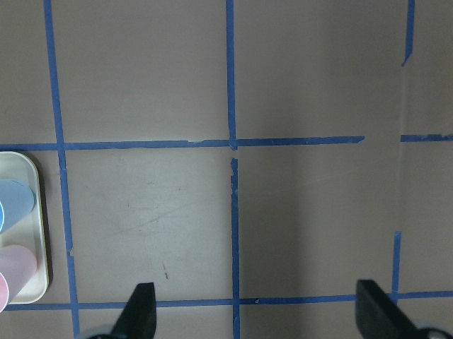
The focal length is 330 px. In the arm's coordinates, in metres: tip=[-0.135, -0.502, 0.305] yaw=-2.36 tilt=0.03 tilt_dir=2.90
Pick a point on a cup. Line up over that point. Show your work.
Cup: at (16, 194)
Spot straight below the gripper: (233, 182)
Gap right in the picture ≈ -0.286 m
Gap up in the picture ≈ -0.007 m
Picture right, in the arm's axes = (cos(yaw), sin(yaw)) = (cos(-2.36), sin(-2.36)) = (-0.710, -0.704)
Picture up, in the arm's axes = (-sin(yaw), cos(yaw)) = (0.704, -0.710)
Move = gap right * picture right + gap up * picture up = -0.286 * (-0.710, -0.704) + (-0.007) * (0.704, -0.710) = (0.198, 0.206) m
Goal = tip + move = (-0.135, -0.502) + (0.198, 0.206) = (0.063, -0.296) m
Length of the move = sqrt(0.198^2 + 0.206^2) = 0.286 m
Lined up already (within 0.02 m)? 0.286 >= 0.02, so no
